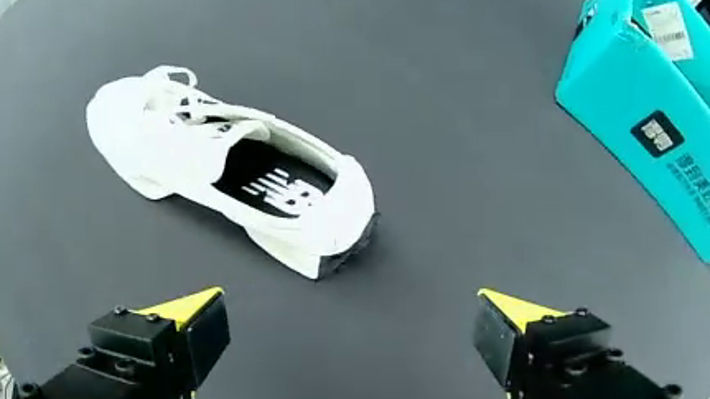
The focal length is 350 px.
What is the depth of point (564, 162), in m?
0.344
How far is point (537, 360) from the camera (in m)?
0.066
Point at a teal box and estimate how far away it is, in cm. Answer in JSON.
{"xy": [621, 93], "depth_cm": 28.9}
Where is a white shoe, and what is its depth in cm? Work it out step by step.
Location: (165, 142)
Edge pixels: (209, 207), (259, 112)
Apparent size = √((259 - 209)² + (207 - 112)²) = 107 px
Physical size ≈ 7.1 cm
Distance from the camera = focal length · physical size / apparent size = 350 · 7.1 / 107 = 23.2 cm
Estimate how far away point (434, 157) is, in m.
0.329
